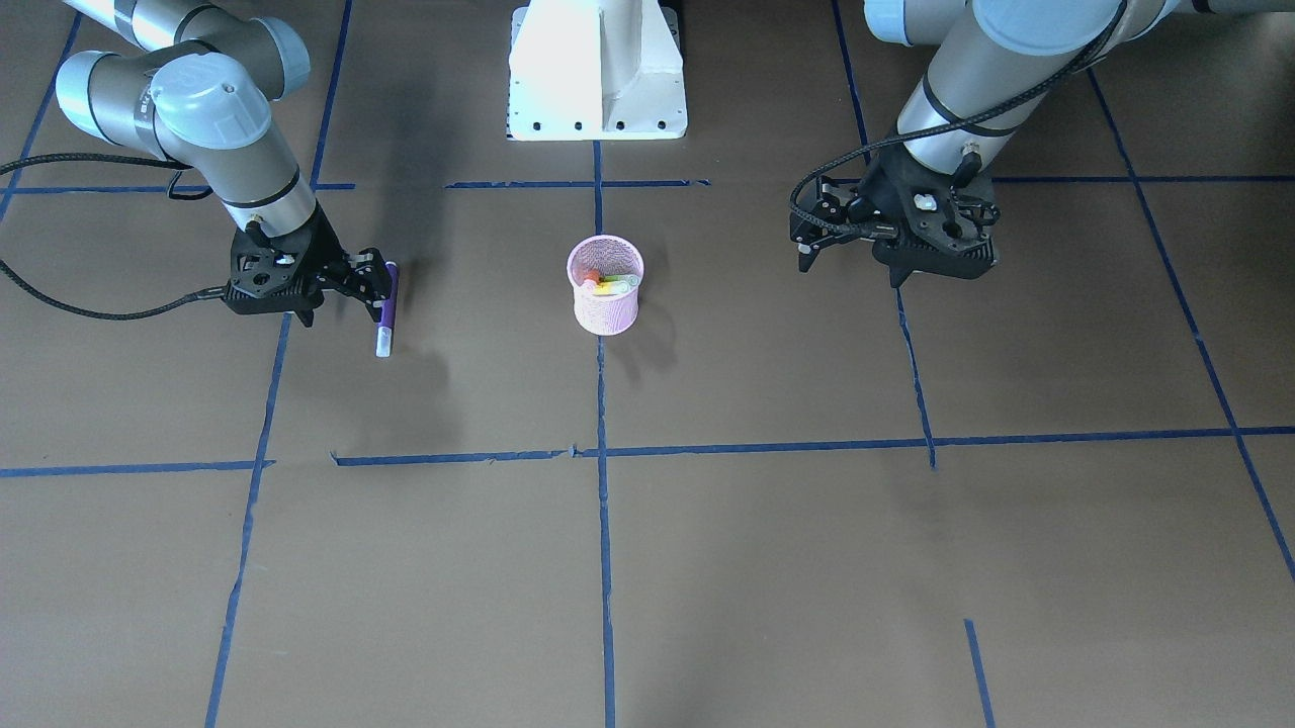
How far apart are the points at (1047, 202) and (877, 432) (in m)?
0.462
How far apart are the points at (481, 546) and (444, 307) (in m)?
0.313
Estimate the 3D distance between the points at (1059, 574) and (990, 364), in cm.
26.6
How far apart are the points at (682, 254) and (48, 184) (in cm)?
87.6
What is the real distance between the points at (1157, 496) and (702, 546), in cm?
55.8
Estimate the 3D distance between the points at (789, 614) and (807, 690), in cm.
7.7
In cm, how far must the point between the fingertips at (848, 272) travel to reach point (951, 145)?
20.1
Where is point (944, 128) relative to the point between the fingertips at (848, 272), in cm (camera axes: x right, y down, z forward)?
1.0, -7.1, -19.6
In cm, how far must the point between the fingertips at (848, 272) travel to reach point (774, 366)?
23.7
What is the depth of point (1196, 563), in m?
0.811
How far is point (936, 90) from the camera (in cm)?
47.0
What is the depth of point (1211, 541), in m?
0.820
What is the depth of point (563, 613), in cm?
75.7
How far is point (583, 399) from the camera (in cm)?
86.2
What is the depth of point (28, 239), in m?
0.919
